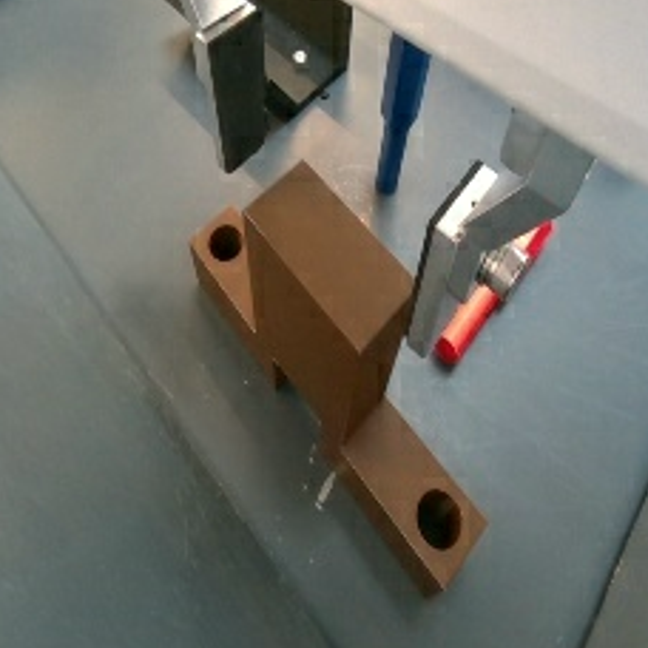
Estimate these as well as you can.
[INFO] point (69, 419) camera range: 18.9 cm.
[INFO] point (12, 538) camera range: 14.5 cm.
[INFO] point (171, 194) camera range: 29.4 cm.
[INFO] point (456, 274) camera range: 11.9 cm.
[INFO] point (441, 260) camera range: 11.8 cm.
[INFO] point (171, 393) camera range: 24.1 cm.
